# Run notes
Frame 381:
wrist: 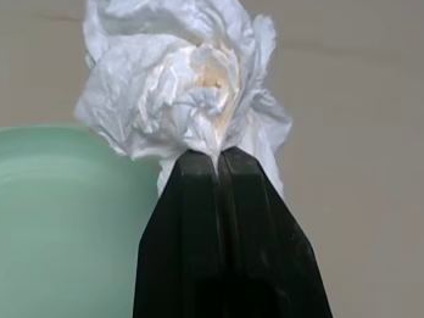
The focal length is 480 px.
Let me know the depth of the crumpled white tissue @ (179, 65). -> about 117 mm
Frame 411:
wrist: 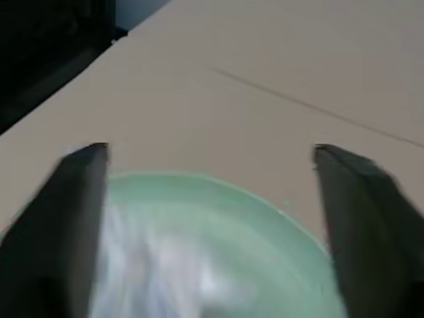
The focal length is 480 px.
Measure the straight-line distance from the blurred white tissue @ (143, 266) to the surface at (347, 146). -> about 200 mm
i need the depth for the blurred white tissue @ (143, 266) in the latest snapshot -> about 275 mm
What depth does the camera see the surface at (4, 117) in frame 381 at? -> about 313 mm
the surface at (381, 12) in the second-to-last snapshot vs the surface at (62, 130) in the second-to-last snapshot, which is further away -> the surface at (381, 12) in the second-to-last snapshot
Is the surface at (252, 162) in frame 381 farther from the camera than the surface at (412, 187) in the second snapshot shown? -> no
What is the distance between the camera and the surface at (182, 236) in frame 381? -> about 86 mm
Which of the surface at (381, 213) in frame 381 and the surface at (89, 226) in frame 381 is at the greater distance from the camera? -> the surface at (381, 213) in frame 381
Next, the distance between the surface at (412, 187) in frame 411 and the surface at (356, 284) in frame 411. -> about 299 mm
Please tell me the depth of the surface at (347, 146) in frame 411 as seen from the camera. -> about 392 mm
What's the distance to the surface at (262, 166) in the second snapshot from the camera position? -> about 365 mm
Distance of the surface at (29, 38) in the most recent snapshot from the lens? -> about 1424 mm
